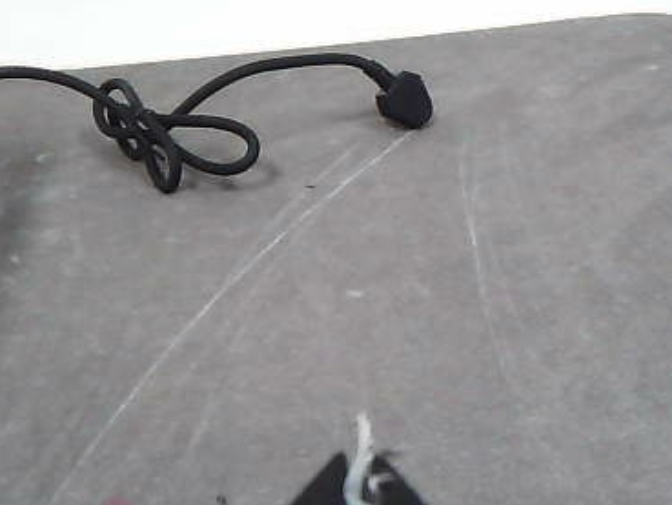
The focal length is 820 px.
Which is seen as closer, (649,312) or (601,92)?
(649,312)

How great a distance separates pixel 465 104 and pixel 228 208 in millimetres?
208

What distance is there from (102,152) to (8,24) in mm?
221

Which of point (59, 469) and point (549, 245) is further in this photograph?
point (549, 245)

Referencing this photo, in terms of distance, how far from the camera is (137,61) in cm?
72.0

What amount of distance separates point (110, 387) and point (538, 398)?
6.72 inches

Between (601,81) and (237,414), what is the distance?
16.56 inches

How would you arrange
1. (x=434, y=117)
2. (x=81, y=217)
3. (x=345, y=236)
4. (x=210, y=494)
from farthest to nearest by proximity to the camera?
(x=434, y=117), (x=81, y=217), (x=345, y=236), (x=210, y=494)

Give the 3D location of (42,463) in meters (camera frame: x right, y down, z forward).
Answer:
(-0.106, 0.077, 0.297)

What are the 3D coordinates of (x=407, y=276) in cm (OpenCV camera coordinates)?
(3.4, 1.1, 39.4)

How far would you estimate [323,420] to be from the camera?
0.308m

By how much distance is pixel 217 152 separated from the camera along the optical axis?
0.539 metres

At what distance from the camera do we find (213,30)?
0.715m

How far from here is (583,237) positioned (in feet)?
1.361

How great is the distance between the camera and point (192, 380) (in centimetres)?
33.5

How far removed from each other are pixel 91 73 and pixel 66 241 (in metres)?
0.290

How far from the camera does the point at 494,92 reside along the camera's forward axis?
0.604 meters

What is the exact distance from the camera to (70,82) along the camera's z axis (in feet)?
1.640

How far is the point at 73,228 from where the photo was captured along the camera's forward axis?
45.8 cm

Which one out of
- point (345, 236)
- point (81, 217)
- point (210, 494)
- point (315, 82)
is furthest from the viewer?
point (315, 82)

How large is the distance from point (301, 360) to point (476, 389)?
0.243ft

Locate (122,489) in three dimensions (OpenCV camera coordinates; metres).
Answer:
(-0.074, 0.082, 0.283)

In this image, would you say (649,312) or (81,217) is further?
(81,217)
